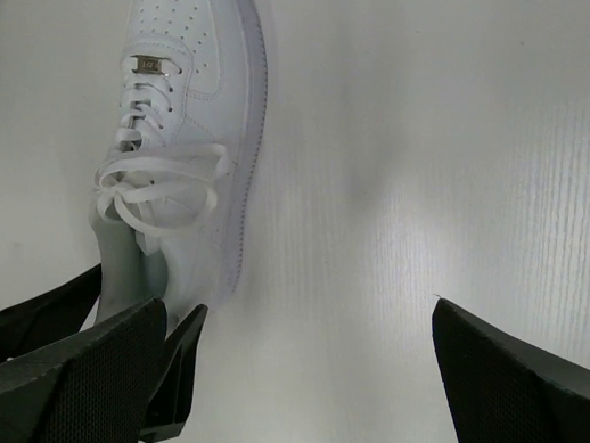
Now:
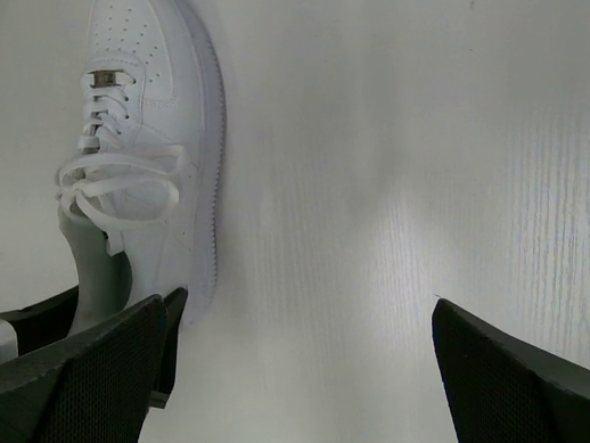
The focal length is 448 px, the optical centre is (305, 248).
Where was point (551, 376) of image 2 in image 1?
on the gripper
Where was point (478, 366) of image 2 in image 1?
on the gripper
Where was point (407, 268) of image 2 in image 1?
[416, 269]
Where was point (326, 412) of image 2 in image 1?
[336, 410]
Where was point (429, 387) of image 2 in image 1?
hidden
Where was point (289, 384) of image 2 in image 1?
[299, 383]
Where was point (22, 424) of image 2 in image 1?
on the gripper
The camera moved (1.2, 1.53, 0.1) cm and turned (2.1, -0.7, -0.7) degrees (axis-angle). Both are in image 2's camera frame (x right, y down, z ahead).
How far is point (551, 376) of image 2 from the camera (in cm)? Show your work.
In image 1: it moves with the camera, so can't triangulate
Depth ≈ 8.2 cm
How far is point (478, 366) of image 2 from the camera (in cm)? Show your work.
In image 1: it moves with the camera, so can't triangulate
Depth ≈ 10.7 cm
